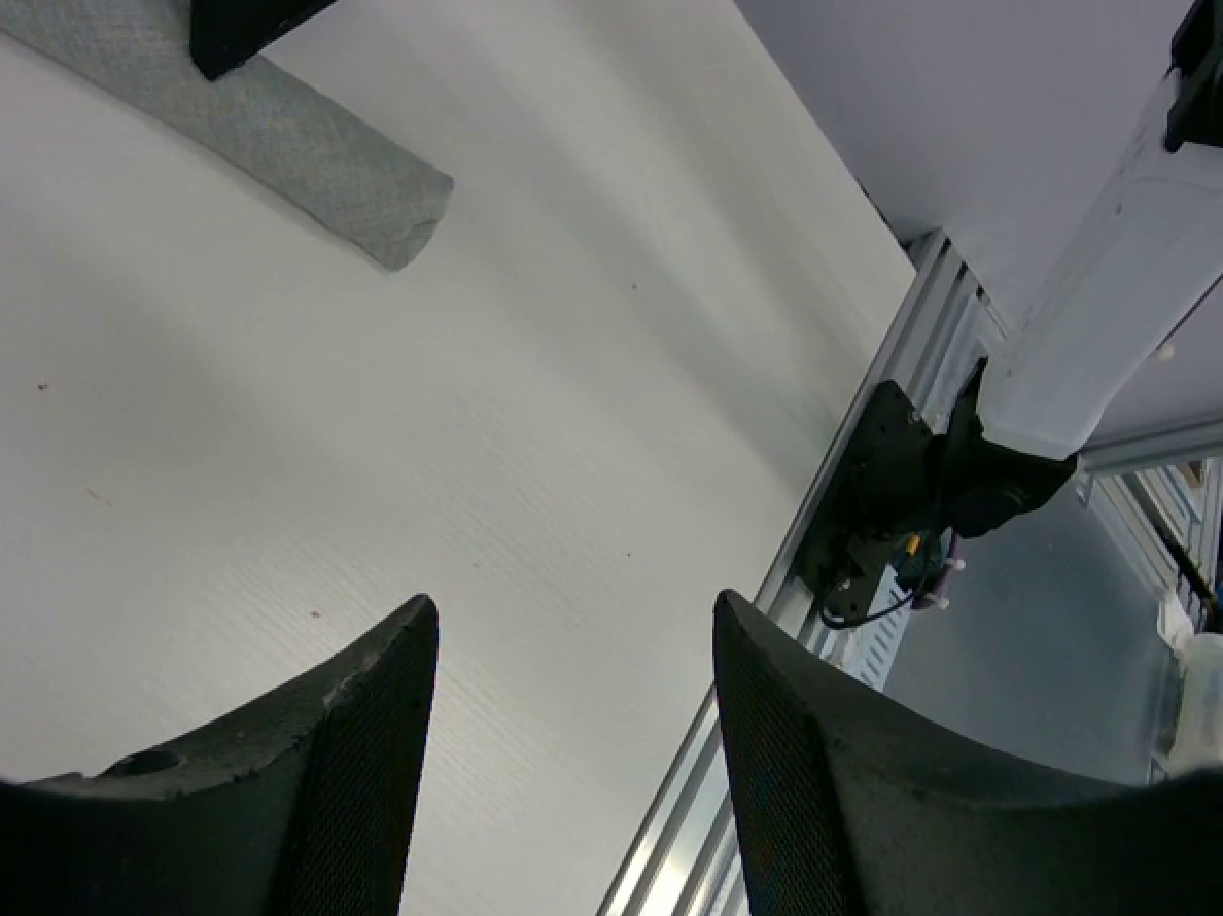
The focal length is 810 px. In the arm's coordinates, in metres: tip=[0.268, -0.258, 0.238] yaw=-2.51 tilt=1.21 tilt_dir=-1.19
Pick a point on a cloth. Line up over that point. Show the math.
Cloth: at (373, 194)
Where the gripper would land: (268, 659)
Error right in the image ≈ 0.025 m
Error up in the image ≈ 0.221 m
Image right, in the arm's axes = (cos(yaw), sin(yaw)) = (cos(-2.51), sin(-2.51)) = (-0.807, -0.590)
Image up, in the arm's axes = (-sin(yaw), cos(yaw)) = (0.590, -0.807)
Move = error right × image right + error up × image up = 0.025 × (-0.807, -0.590) + 0.221 × (0.590, -0.807) = (0.110, -0.193) m
Goal = tip + move = (0.268, -0.258) + (0.110, -0.193) = (0.378, -0.451) m
Distance to move = √(0.110² + (-0.193)²) = 0.222 m
Already lined up (within 0.02 m)? 0.222 ≥ 0.02, so no
